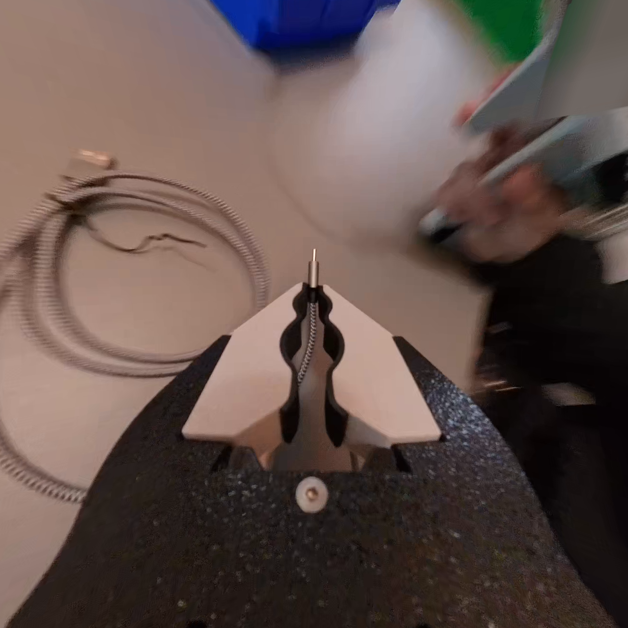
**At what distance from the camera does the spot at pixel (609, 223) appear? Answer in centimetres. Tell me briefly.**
I'd estimate 139.0 centimetres.

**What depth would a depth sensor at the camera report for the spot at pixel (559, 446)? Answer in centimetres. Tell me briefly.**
Around 24.3 centimetres.

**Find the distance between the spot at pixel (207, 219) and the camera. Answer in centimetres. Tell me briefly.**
Depth: 15.6 centimetres.

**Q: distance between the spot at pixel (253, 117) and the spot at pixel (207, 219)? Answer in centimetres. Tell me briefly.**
About 10.4 centimetres, straight-line.

